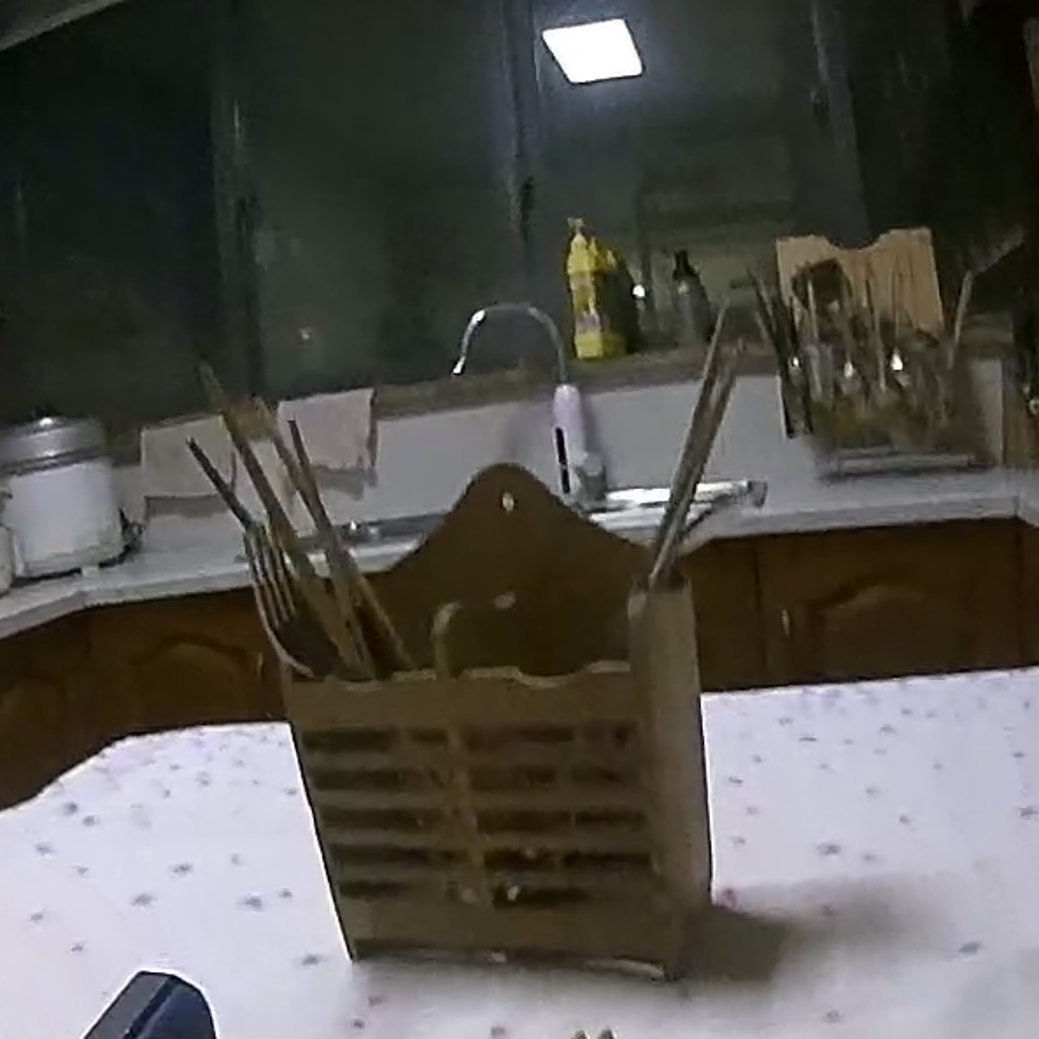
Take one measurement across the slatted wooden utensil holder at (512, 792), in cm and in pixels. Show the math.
Real size ≈ 18.9 cm
Edge pixels: (477, 475), (510, 954)
Size in pixels = √((510 − 477)² + (954 − 475)²) = 480 px
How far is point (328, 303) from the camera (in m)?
2.140
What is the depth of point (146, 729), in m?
1.604
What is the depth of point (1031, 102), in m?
1.893
